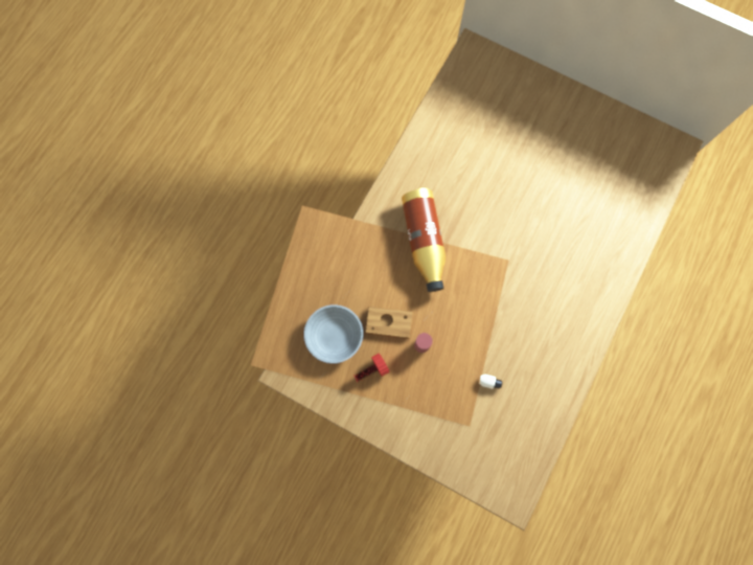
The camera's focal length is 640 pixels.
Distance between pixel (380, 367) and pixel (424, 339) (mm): 88
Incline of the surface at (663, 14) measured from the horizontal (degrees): 90
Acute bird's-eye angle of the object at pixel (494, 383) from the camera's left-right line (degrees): 14
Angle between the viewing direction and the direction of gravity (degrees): 14
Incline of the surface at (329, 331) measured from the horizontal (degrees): 0
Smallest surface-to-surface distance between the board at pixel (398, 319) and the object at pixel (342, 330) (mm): 10
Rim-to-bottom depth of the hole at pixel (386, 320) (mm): 12
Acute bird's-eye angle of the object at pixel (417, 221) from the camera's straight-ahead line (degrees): 11
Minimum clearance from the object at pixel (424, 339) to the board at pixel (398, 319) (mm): 11
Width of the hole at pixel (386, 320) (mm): 23
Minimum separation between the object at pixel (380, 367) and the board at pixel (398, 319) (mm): 34
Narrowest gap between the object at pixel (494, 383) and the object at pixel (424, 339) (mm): 100
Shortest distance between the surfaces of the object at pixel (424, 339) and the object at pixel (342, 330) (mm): 91
